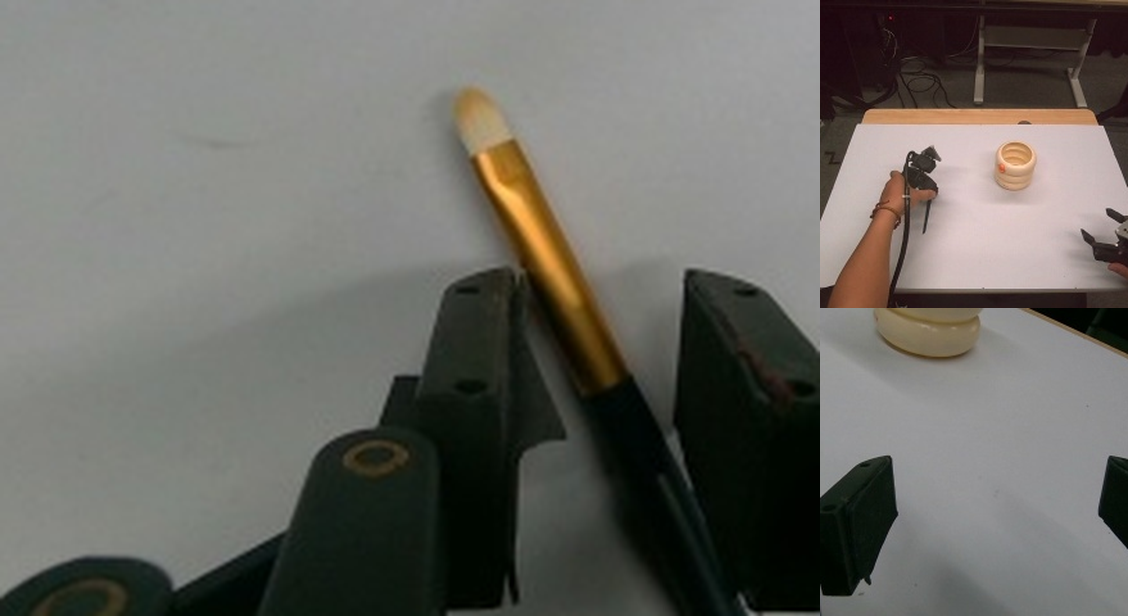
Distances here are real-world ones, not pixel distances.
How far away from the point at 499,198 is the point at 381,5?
31 mm

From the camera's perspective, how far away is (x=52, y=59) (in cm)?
11.3

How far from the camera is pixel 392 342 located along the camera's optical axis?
0.111 metres

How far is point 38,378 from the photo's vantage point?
116mm

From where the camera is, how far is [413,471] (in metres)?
0.067

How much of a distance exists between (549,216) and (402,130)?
2.4 cm

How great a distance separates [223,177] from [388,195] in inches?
0.90

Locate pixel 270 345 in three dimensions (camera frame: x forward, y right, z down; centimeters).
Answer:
(11.2, -1.9, 0.5)

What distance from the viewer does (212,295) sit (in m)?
0.113

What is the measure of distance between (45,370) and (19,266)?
0.048 ft

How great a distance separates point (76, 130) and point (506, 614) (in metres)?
0.090

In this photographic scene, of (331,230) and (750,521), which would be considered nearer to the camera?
(750,521)

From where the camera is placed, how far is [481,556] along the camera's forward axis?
0.241 ft

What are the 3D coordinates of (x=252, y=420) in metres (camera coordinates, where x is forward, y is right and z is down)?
(0.113, -0.021, 0.016)

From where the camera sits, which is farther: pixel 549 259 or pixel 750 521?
pixel 549 259

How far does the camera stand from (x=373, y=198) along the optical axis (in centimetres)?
11.0

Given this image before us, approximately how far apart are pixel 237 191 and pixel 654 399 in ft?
0.214

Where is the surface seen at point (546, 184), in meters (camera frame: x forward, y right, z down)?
(0.108, 0.019, -0.017)

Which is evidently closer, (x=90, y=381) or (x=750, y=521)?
(x=750, y=521)

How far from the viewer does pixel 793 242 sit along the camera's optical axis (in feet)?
0.343

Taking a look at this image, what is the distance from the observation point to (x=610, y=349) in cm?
10.6
